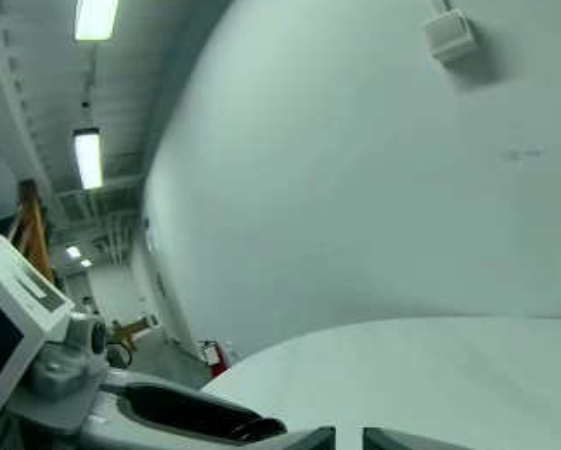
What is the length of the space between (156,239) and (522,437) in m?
3.401

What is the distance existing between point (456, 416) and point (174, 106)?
217.7cm

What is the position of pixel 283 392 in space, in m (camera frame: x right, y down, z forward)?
(-0.008, 0.275, 0.388)

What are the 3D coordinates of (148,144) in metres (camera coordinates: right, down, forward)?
(-1.331, -0.841, 2.746)

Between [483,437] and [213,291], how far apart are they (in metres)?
1.731

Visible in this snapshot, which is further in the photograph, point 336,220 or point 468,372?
point 336,220

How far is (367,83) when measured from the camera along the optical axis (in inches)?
24.12

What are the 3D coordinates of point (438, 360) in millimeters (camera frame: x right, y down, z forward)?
(245, 206, 322)

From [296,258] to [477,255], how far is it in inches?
23.67

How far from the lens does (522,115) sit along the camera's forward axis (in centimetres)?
34.7

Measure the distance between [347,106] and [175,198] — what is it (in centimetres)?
170.5

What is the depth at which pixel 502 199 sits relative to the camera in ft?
1.263

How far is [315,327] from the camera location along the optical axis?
893 mm

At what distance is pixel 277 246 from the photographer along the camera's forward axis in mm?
1018

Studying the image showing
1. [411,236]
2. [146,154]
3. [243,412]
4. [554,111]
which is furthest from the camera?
[146,154]

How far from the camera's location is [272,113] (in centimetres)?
93.9

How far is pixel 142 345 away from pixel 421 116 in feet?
15.711

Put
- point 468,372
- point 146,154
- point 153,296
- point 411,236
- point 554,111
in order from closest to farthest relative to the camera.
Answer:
point 468,372
point 554,111
point 411,236
point 146,154
point 153,296

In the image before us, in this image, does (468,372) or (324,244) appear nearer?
(468,372)

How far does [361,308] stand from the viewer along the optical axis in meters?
0.704

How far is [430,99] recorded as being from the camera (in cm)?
49.1

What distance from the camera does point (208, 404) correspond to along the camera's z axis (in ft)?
0.506

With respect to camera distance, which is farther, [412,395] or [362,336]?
[362,336]
